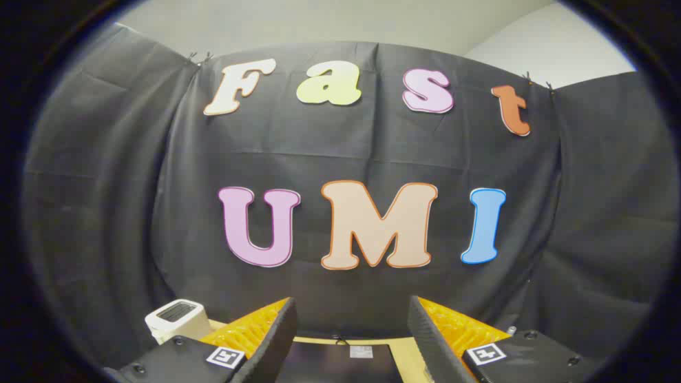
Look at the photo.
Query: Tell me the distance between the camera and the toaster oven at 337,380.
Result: ~0.272 m.
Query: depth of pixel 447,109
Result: ~0.718 m.
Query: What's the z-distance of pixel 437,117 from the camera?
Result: ~0.713 m.
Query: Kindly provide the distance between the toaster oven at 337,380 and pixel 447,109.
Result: ~0.963 m.
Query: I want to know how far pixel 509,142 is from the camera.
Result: ~0.688 m.
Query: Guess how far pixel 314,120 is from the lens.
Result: ~0.741 m.
